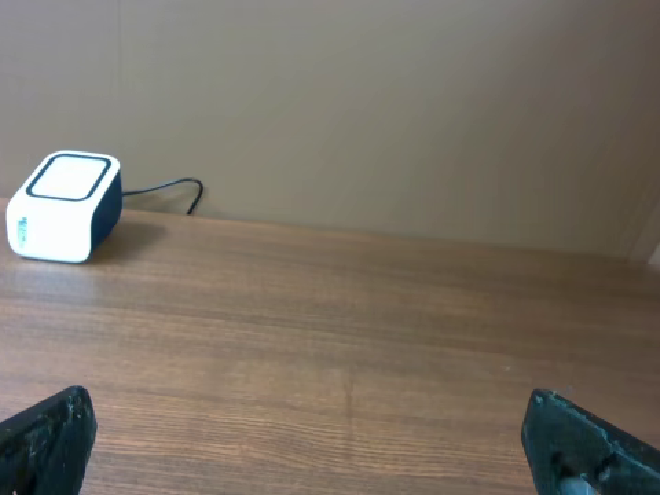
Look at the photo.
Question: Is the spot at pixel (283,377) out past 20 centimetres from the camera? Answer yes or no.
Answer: Yes.

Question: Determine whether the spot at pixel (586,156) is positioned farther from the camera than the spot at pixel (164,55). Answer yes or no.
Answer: Yes.

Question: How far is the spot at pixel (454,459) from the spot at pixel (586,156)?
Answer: The distance separating the spot at pixel (454,459) and the spot at pixel (586,156) is roughly 48.2 centimetres.

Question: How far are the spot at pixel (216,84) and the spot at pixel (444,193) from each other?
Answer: A straight line from the spot at pixel (216,84) to the spot at pixel (444,193) would be 33.8 centimetres long.

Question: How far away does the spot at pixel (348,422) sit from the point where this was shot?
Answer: The distance between the camera and the spot at pixel (348,422) comes out to 33.1 centimetres.

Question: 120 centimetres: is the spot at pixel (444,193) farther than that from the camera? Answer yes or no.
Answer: No.

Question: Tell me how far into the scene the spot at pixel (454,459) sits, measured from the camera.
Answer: The camera depth at the spot at pixel (454,459) is 31.5 centimetres.

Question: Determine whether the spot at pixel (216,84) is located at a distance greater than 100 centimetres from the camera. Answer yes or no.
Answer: No.

